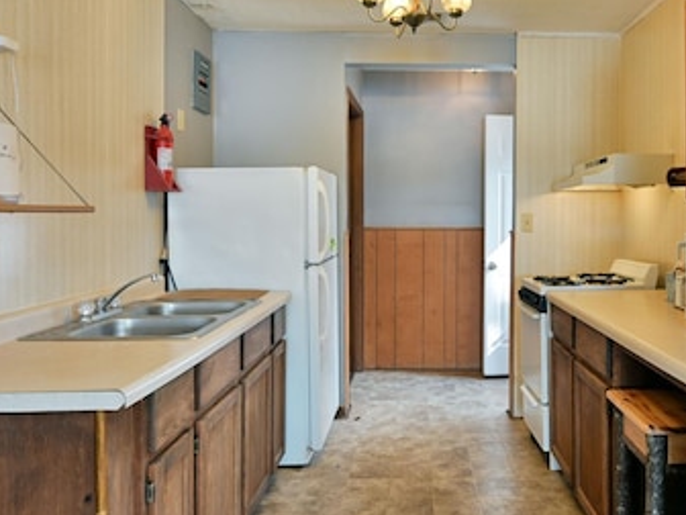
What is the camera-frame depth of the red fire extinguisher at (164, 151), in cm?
308.0
